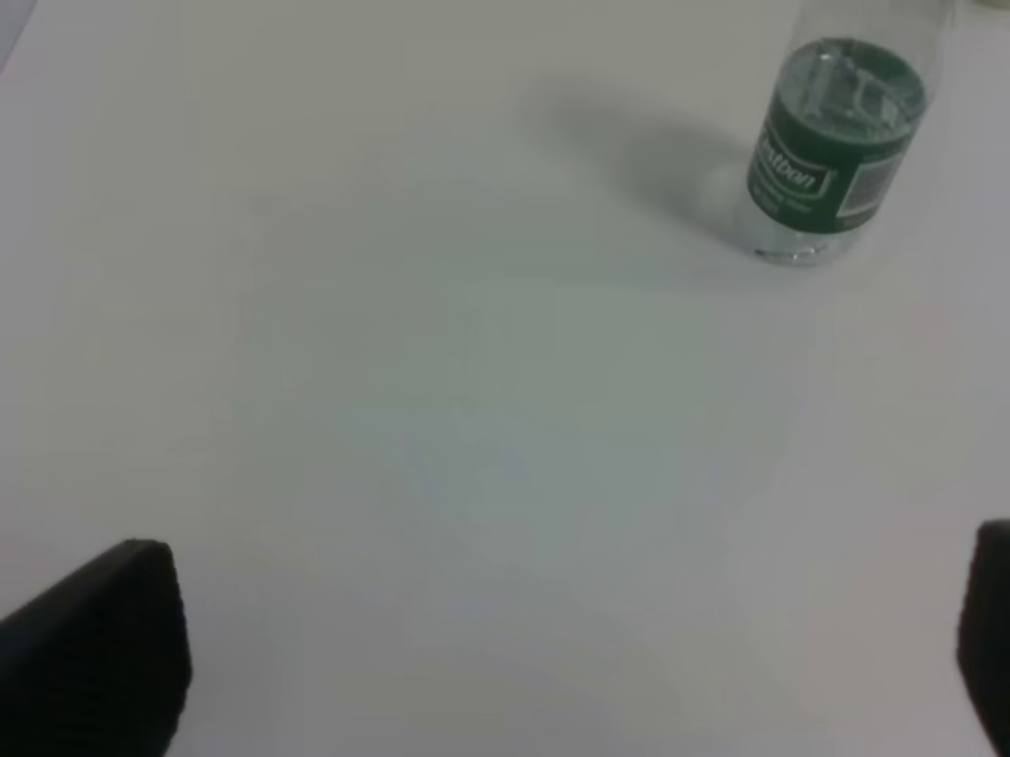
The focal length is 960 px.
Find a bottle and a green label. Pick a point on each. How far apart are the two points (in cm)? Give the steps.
Bottle: at (860, 70), depth ≈ 34.1 cm
Green label: at (846, 109), depth ≈ 34.8 cm
Offset in the image plane ≈ 1.2 cm
Depth offset = 34.8 − 34.1 = 0.7 cm
Straight-line distance = √(offset in the image plane² + depth offset²) = √(1.2² + 0.7²) = 1.4 cm
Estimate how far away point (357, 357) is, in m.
0.388
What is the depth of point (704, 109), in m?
0.486
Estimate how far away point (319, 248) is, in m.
0.425
